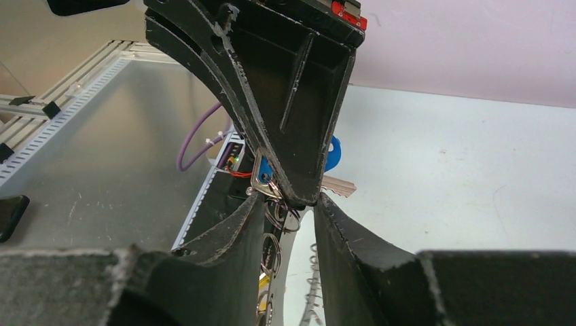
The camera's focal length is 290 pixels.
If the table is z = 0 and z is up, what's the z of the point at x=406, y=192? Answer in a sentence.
Relative to the table, the height of the point at x=406, y=192 is 0.0 inches.

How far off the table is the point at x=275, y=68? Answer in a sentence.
Relative to the table, the height of the point at x=275, y=68 is 12.0 inches.

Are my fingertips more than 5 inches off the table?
Yes.

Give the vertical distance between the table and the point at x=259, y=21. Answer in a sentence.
Measured up from the table, the point at x=259, y=21 is at 12.7 inches.

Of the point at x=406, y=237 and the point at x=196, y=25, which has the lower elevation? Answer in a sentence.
Of the point at x=406, y=237 and the point at x=196, y=25, the point at x=406, y=237 is lower.

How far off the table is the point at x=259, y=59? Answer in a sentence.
Measured up from the table, the point at x=259, y=59 is at 12.2 inches.

